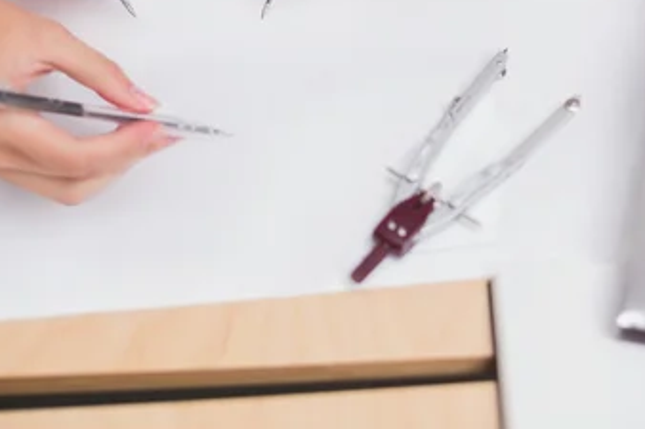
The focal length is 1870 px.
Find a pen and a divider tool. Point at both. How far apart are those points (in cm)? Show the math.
Pen: at (90, 111), depth ≈ 101.1 cm
Divider tool: at (476, 187), depth ≈ 105.2 cm
Offset in the image plane ≈ 21.6 cm
Depth offset = 105.2 − 101.1 = 4.1 cm
Total distance = √(offset in the image plane² + depth offset²) = √(21.6² + 4.1²) = 22.0 cm
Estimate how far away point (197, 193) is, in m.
1.071
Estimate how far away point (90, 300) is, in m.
1.031
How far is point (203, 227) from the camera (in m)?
1.058
